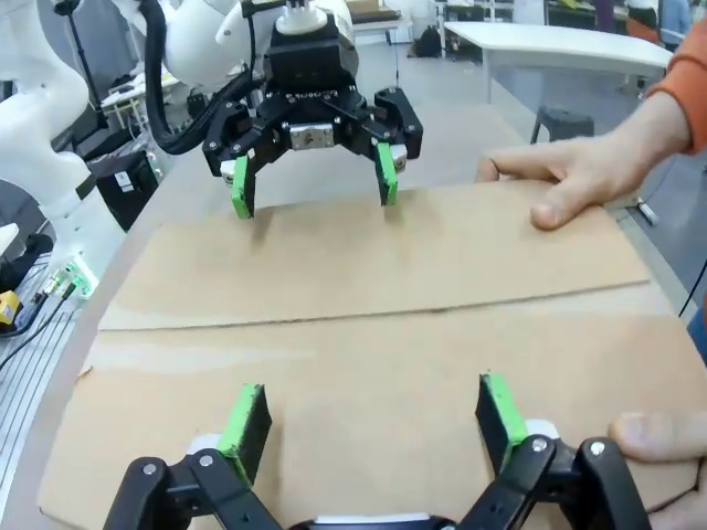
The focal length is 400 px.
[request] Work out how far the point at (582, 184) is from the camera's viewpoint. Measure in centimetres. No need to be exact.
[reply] Approx. 23 cm.
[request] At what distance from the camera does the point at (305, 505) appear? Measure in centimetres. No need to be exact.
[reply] Approx. 13 cm.
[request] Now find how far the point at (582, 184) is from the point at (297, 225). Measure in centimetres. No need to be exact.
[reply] Approx. 20 cm.
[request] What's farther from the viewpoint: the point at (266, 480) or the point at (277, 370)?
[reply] The point at (277, 370).
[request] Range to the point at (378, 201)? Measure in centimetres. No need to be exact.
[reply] Approx. 28 cm.
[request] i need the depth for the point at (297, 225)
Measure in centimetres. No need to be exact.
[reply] Approx. 27 cm.
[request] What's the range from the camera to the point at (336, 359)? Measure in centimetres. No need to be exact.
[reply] Approx. 19 cm.
